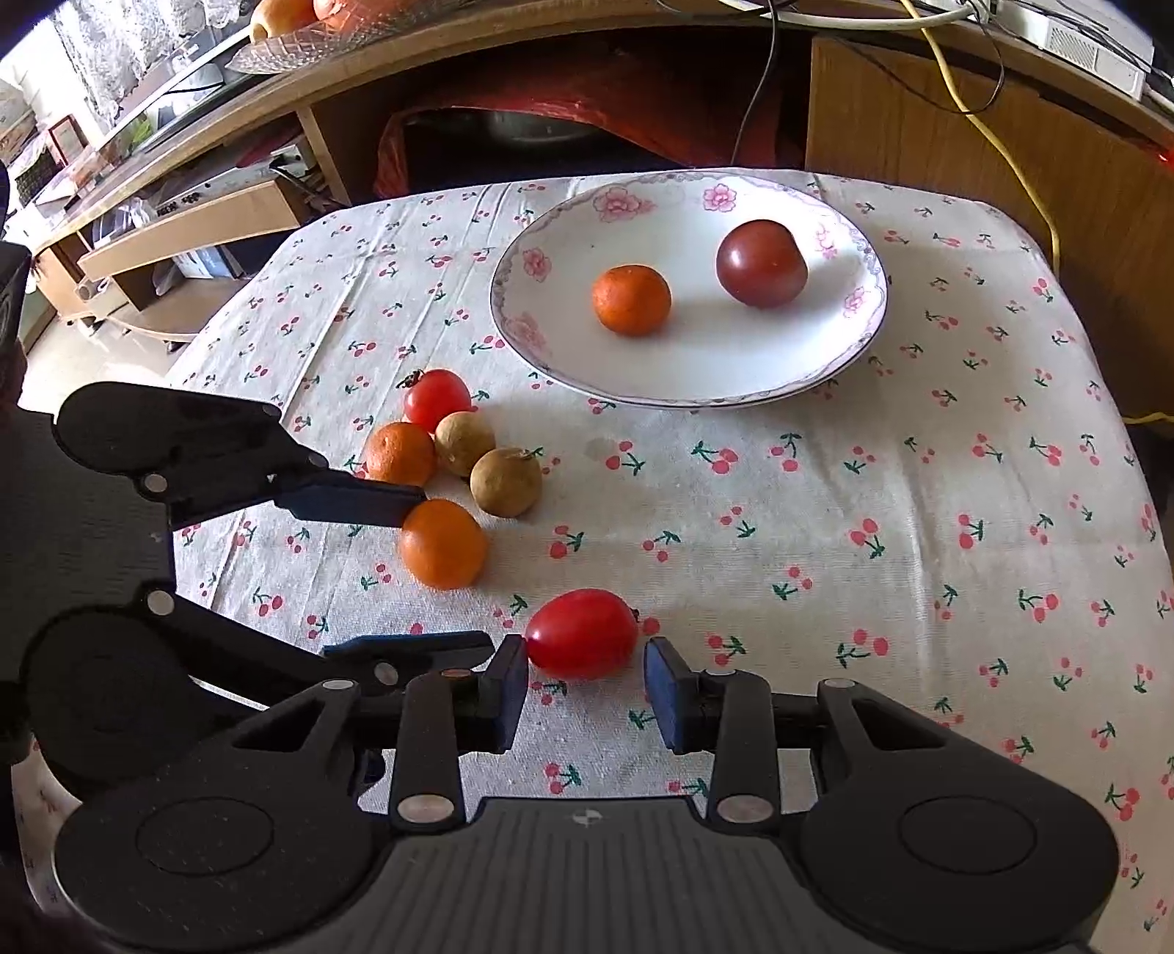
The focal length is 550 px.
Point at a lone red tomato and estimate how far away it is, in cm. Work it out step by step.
Position in the image: (580, 635)
Edge pixels: (524, 634), (638, 634)
Apparent size = 638 − 524 = 114 px
Physical size ≈ 3.1 cm
Distance from the camera = focal length × physical size / apparent size = 550 × 3.1 / 114 = 15.0 cm
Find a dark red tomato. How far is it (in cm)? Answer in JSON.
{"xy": [761, 261], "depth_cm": 20.2}
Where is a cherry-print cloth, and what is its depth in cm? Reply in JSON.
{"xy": [845, 514], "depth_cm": 18.2}
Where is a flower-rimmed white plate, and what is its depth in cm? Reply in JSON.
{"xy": [558, 351], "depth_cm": 22.5}
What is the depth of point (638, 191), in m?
0.262
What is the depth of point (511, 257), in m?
0.239
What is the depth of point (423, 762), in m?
0.066
